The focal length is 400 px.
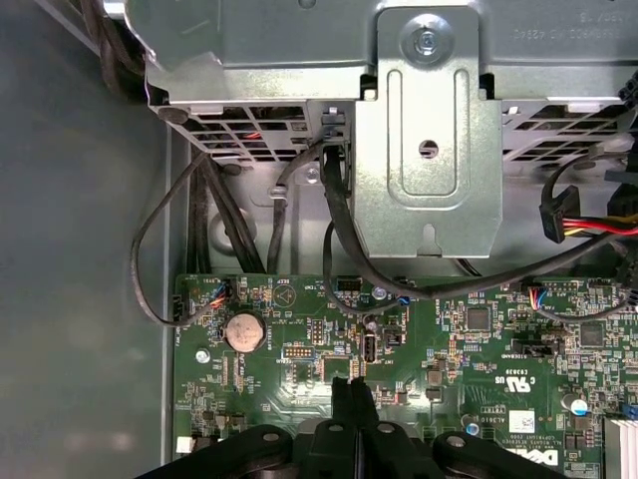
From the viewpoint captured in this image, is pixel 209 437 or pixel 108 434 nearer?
pixel 108 434

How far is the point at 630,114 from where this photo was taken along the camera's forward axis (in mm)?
140

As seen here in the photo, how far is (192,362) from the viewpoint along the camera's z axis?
21.5 cm

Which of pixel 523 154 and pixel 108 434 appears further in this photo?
pixel 523 154

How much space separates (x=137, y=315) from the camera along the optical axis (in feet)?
0.601

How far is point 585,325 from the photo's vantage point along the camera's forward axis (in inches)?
8.10

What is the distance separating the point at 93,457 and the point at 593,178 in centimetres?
27.9

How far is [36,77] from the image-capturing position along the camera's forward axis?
12.3 cm

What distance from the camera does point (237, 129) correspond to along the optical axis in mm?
168

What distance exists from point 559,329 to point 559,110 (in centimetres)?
11.9

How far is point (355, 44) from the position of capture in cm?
13.3

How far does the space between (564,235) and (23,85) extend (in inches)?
8.42

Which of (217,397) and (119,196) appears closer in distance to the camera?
(119,196)

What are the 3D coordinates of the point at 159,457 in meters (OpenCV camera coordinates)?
(-0.083, 0.111, 0.206)

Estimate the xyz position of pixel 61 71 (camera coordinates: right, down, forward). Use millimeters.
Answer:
(-87, -60, 134)

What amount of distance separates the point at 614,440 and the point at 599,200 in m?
0.126

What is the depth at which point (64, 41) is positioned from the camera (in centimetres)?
13.5

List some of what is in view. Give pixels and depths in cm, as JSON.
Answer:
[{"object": "motherboard", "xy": [478, 350], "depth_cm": 20.9}]
